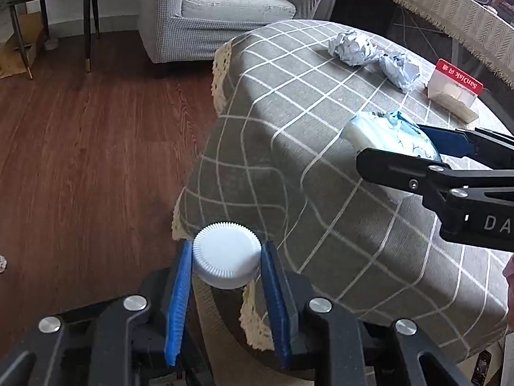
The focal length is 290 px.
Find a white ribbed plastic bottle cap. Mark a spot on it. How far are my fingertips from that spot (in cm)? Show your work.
Where the fingertips would meet: pixel (225, 251), depth ~ 13.1 cm
White ribbed plastic bottle cap: pixel (227, 257), depth ~ 12.1 cm
Ahead = object depth - fingertip depth = 12.1 - 13.1 = -1.0 cm
Right of the fingertips ~ 0.1 cm
Down from the fingertips ~ 0.0 cm
Distance = sqrt(ahead**2 + right**2 + down**2) = sqrt((-1.0)**2 + 0.1**2 + 0.0**2) = 1.0 cm
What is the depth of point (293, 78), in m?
0.256
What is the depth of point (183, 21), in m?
0.926
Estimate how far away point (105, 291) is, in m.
0.589
